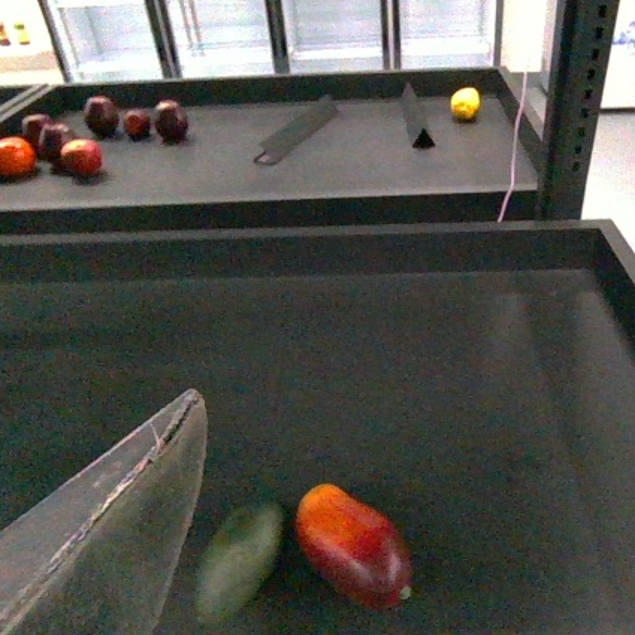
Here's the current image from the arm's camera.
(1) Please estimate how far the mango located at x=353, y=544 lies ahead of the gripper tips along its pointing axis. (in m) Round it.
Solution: About 0.22 m.
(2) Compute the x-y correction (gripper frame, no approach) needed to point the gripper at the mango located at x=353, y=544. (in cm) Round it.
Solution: 5 cm to the left / 34 cm down.
